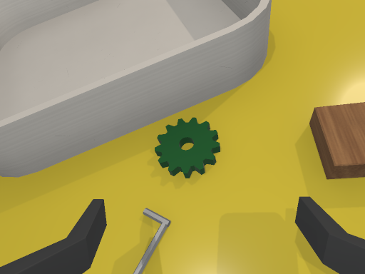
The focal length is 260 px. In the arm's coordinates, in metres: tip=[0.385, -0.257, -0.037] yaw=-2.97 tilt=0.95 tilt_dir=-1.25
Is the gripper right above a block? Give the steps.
Block: pixel (340, 139)
Where the gripper would land if lowered straight down: (213, 239)
Error right in the image ≈ 0.077 m
Error up in the image ≈ 0.045 m
Image right, in the arm's axes = (cos(yaw), sin(yaw)) = (cos(-2.97), sin(-2.97)) = (-0.985, -0.171)
Image up, in the arm's axes = (-sin(yaw), cos(yaw)) = (0.171, -0.985)
Move = error right * image right + error up * image up = 0.077 * (-0.985, -0.171) + 0.045 * (0.171, -0.985) = (-0.068, -0.057) m
Goal = tip + move = (0.385, -0.257) + (-0.068, -0.057) = (0.317, -0.314) m
Length of the move = sqrt((-0.068)^2 + (-0.057)^2) = 0.089 m
Lined up (within 0.02 m)? 0.089 >= 0.02, so no
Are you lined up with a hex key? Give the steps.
Hex key: pixel (155, 240)
Where the gripper would land if lowered straight down: (213, 239)
Error right in the image ≈ -0.033 m
Error up in the image ≈ 0.001 m
Image right, in the arm's axes = (cos(yaw), sin(yaw)) = (cos(-2.97), sin(-2.97)) = (-0.985, -0.171)
Image up, in the arm's axes = (-sin(yaw), cos(yaw)) = (0.171, -0.985)
Move = error right * image right + error up * image up = -0.033 * (-0.985, -0.171) + 0.001 * (0.171, -0.985) = (0.033, 0.005) m
Goal = tip + move = (0.385, -0.257) + (0.033, 0.005) = (0.418, -0.252) m
Length of the move = sqrt(0.033^2 + 0.005^2) = 0.033 m
Lined up (within 0.02 m)? 0.033 >= 0.02, so no
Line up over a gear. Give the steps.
Gear: pixel (192, 155)
Where the gripper would land if lowered straight down: (213, 239)
Error right in the image ≈ -0.009 m
Error up in the image ≈ 0.051 m
Image right, in the arm's axes = (cos(yaw), sin(yaw)) = (cos(-2.97), sin(-2.97)) = (-0.985, -0.171)
Image up, in the arm's axes = (-sin(yaw), cos(yaw)) = (0.171, -0.985)
Move = error right * image right + error up * image up = -0.009 * (-0.985, -0.171) + 0.051 * (0.171, -0.985) = (0.018, -0.049) m
Goal = tip + move = (0.385, -0.257) + (0.018, -0.049) = (0.403, -0.306) m
Length of the move = sqrt(0.018^2 + (-0.049)^2) = 0.052 m
Already lined up (within 0.02 m)? 0.052 >= 0.02, so no
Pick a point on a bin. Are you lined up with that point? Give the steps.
Bin: pixel (105, 46)
Where the gripper would land if lowered straight down: (213, 239)
Error right in the image ≈ -0.095 m
Error up in the image ≈ 0.194 m
Image right, in the arm's axes = (cos(yaw), sin(yaw)) = (cos(-2.97), sin(-2.97)) = (-0.985, -0.171)
Image up, in the arm's axes = (-sin(yaw), cos(yaw)) = (0.171, -0.985)
Move = error right * image right + error up * image up = -0.095 * (-0.985, -0.171) + 0.194 * (0.171, -0.985) = (0.127, -0.175) m
Goal = tip + move = (0.385, -0.257) + (0.127, -0.175) = (0.512, -0.432) m
Length of the move = sqrt(0.127^2 + (-0.175)^2) = 0.216 m
Lined up (within 0.02 m)? 0.216 >= 0.02, so no
